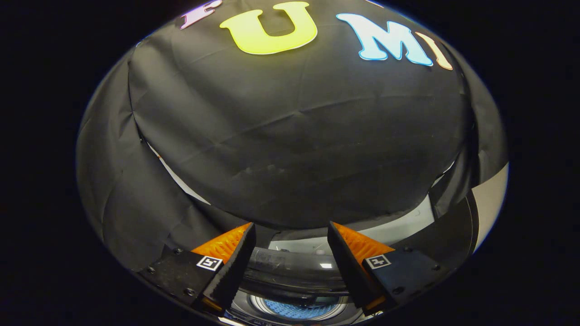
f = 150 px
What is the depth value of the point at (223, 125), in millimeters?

The depth is 468 millimeters.

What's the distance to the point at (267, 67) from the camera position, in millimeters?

It's 372 millimeters away.

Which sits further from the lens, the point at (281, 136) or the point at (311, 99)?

That's the point at (281, 136).

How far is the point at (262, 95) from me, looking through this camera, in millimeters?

Its depth is about 434 millimeters.

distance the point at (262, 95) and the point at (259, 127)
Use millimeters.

Around 134 millimeters.

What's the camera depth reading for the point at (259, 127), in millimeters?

Somewhere near 502 millimeters.

